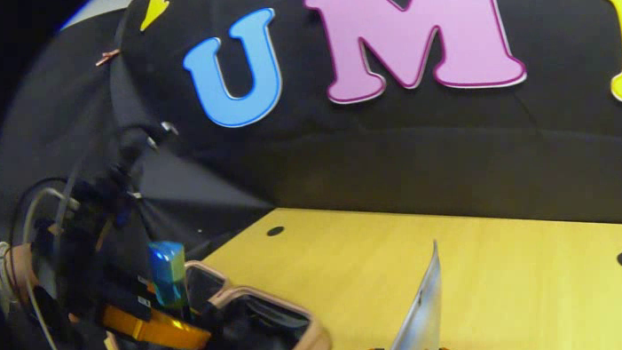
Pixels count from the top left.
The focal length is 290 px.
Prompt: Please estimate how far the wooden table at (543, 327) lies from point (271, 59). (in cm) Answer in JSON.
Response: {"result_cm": 75.3}

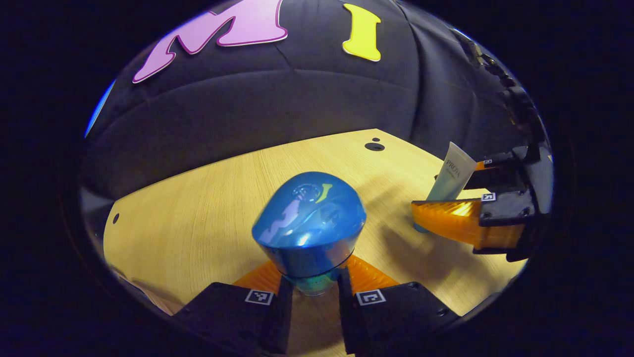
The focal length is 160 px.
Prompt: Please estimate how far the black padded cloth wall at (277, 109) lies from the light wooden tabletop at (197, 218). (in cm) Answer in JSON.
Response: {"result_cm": 32.3}

